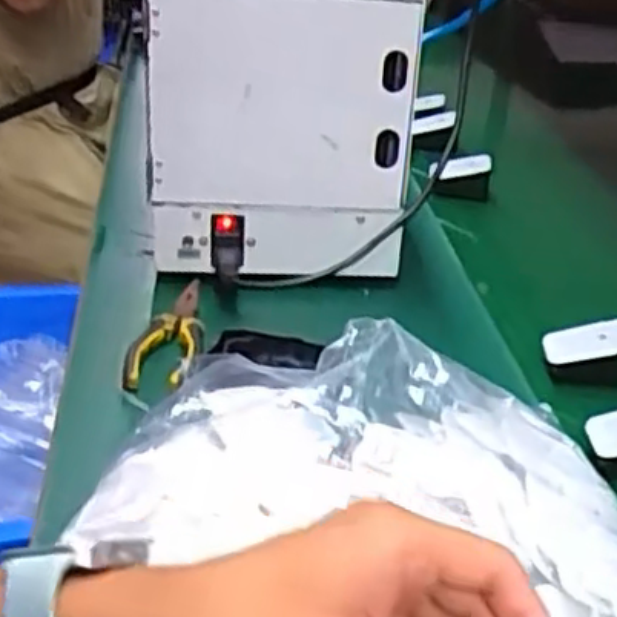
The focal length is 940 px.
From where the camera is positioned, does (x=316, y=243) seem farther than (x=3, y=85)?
No

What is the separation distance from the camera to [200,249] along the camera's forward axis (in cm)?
81.2

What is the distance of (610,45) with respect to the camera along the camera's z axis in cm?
167.3

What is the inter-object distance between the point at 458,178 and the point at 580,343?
0.35 m

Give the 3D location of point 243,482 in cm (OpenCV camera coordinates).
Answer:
(-3.7, 10.0, 54.6)

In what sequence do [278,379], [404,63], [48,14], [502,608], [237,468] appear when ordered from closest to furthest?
[502,608]
[237,468]
[278,379]
[404,63]
[48,14]

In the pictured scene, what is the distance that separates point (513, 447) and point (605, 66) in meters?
1.23

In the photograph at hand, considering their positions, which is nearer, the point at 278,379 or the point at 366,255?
the point at 278,379

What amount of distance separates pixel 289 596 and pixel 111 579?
0.223 feet

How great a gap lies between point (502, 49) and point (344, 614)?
5.382ft

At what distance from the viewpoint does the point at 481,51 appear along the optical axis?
181.0 cm

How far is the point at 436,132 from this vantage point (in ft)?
3.84

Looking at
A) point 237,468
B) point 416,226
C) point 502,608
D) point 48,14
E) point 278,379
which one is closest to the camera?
point 502,608

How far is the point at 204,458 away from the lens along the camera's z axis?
561mm

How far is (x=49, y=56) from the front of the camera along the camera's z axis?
1.55 metres

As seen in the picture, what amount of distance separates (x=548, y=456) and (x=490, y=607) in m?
0.27

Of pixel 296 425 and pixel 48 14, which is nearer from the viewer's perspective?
pixel 296 425

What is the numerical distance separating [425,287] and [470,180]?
25.4cm

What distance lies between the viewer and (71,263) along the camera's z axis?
61.32 inches

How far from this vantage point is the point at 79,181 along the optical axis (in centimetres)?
155.2

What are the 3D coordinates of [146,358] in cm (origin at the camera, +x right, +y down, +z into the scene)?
(-11.9, 3.7, 71.2)

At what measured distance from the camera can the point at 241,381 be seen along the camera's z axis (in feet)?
2.07

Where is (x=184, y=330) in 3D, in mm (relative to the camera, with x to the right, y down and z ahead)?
(-95, 17, 740)
